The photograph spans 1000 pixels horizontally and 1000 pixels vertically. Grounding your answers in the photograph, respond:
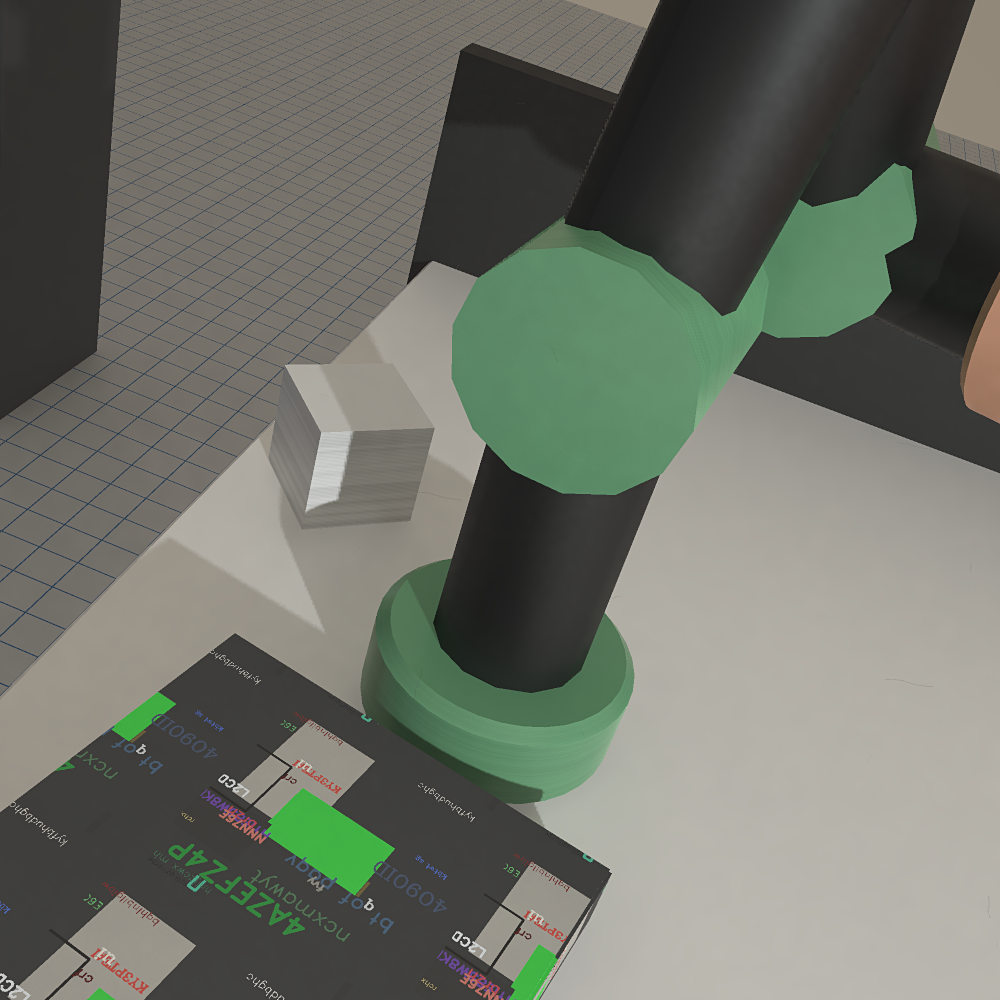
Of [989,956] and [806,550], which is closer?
[989,956]

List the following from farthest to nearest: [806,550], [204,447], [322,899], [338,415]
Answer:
[204,447], [806,550], [338,415], [322,899]

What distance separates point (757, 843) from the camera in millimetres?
400

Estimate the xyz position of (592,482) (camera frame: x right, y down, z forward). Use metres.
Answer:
(0.024, -0.005, 0.315)

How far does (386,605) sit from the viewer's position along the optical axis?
0.397 metres

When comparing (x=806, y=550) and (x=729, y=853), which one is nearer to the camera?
(x=729, y=853)

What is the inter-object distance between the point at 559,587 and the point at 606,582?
17mm

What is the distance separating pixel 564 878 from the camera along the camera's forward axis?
33.9cm

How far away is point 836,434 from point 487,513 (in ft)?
1.143

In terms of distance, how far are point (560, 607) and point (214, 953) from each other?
0.133m

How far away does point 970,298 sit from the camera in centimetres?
33.4

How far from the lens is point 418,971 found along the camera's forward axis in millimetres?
305

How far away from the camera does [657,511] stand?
0.543m

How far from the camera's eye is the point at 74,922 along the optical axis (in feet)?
0.958

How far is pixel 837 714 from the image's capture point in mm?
462

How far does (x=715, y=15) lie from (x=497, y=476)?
0.136 m

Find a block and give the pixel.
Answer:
(349, 444)

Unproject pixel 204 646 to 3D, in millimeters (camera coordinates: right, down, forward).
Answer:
(-99, 49, 408)
